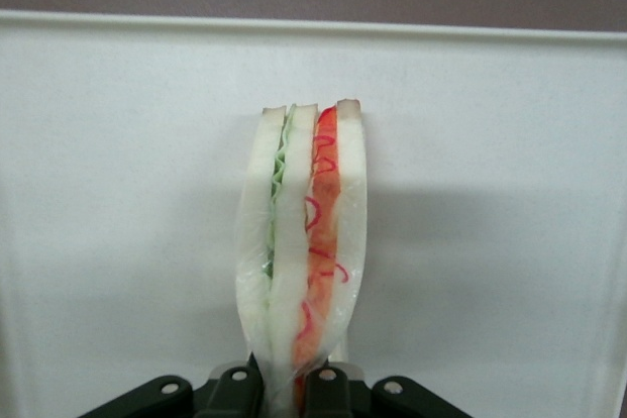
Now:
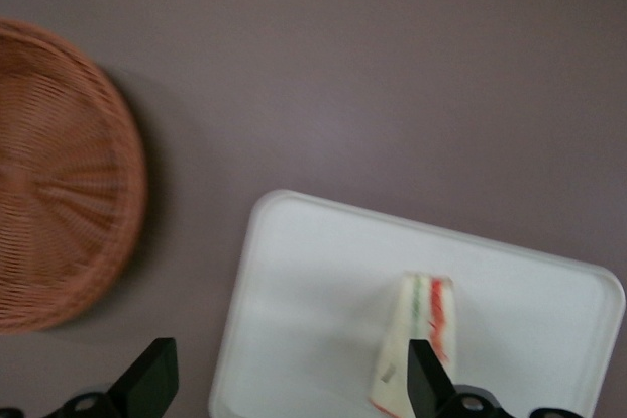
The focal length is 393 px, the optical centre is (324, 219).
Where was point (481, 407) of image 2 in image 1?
on the gripper
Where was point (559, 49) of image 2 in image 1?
out of view
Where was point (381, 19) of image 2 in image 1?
out of view
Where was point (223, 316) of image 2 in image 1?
out of view
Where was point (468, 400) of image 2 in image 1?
on the gripper
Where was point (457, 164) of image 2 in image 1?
out of view
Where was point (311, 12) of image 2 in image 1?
out of view
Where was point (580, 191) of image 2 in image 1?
out of view
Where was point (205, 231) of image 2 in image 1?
out of view
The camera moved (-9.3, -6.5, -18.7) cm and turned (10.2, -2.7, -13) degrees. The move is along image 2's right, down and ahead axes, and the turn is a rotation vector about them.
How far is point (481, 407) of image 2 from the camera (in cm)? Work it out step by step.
Match in image 1: it moves with the camera, so can't triangulate
Depth ≈ 10.1 cm
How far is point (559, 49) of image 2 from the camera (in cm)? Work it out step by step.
Match in image 1: out of view, so can't triangulate
Depth ≈ 38.4 cm
